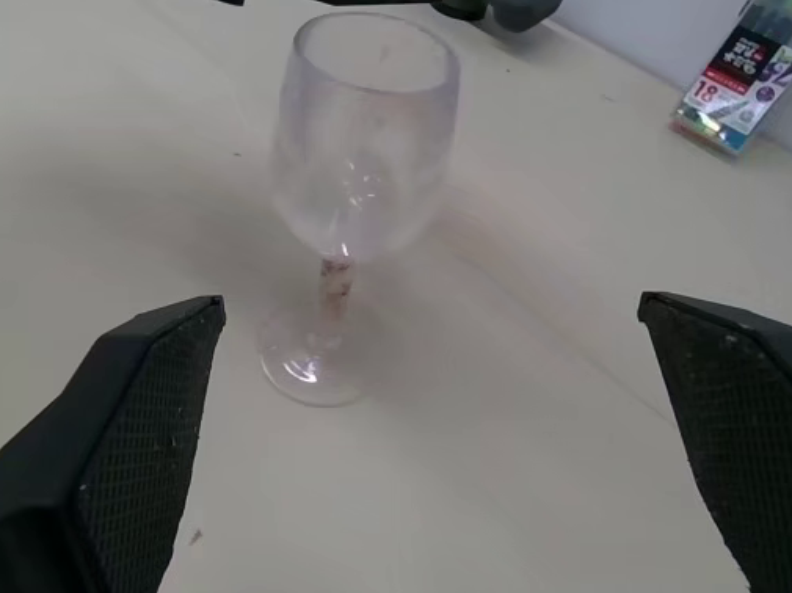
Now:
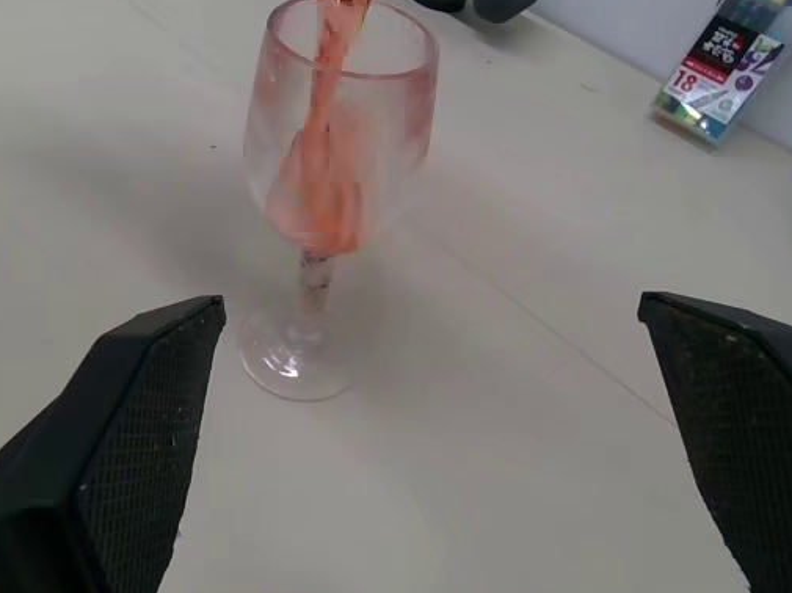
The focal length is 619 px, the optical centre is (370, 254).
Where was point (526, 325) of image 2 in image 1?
[541, 335]
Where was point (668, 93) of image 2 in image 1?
[689, 103]
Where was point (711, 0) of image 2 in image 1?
[732, 12]
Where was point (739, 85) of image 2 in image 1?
[760, 96]
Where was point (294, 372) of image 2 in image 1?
[312, 377]
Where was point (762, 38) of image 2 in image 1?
[785, 49]
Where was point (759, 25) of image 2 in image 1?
[782, 37]
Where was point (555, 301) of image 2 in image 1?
[571, 312]
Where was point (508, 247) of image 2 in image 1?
[525, 256]
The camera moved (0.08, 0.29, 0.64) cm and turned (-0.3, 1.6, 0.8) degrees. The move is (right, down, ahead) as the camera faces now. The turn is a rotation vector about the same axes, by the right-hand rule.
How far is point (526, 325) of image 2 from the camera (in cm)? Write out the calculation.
Same point in image 1: (541, 335)
Lens distortion: small
Without the rotation = (541, 335) rotated by (0.3, -1.6, -0.8) degrees = (524, 329)
Parallax in y = 329 − 325 = 4 px, too small to triangulate
Depth by eye ≈ 35.7 cm
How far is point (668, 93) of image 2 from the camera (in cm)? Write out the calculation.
Same point in image 1: (689, 103)
Lens distortion: small
Without the rotation = (689, 103) rotated by (0.3, -1.6, -0.8) degrees = (666, 97)
Parallax in y = 97 − 93 = 4 px, too small to triangulate
Depth by eye ≈ 56.3 cm
